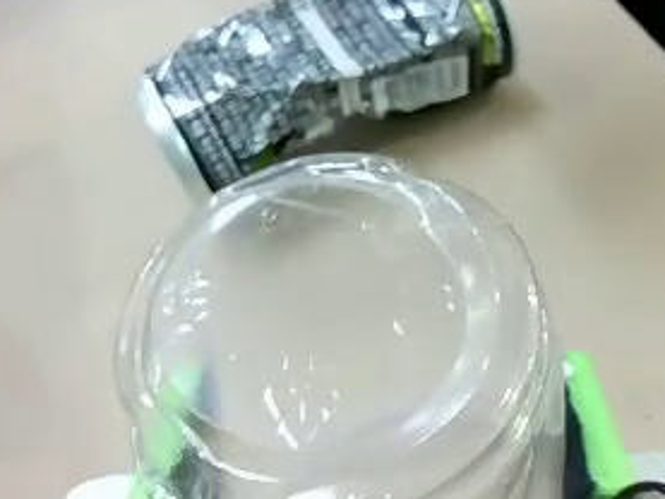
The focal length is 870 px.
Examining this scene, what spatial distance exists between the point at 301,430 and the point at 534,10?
24.5 cm

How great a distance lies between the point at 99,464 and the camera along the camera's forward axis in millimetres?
226

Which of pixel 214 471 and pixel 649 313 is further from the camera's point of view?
pixel 649 313

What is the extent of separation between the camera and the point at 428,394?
0.335 ft

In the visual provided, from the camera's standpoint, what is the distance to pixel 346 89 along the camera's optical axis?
0.25 meters

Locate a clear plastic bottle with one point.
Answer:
(337, 303)

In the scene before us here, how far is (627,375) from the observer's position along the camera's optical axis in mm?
210

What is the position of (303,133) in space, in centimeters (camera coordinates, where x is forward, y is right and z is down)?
(26.4, -0.9, -3.5)

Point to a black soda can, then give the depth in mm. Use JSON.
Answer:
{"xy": [332, 63], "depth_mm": 244}

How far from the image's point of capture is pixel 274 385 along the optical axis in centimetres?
10.8

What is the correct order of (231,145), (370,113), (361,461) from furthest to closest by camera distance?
1. (370,113)
2. (231,145)
3. (361,461)

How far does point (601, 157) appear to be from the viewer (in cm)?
25.7

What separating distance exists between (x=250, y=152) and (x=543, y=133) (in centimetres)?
9.3

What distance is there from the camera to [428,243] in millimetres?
115

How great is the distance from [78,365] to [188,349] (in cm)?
14.8

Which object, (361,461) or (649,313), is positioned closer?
(361,461)

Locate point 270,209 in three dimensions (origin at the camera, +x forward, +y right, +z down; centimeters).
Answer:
(12.3, -0.9, -0.6)

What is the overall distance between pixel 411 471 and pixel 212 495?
25mm

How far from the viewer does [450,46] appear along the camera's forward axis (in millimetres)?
251
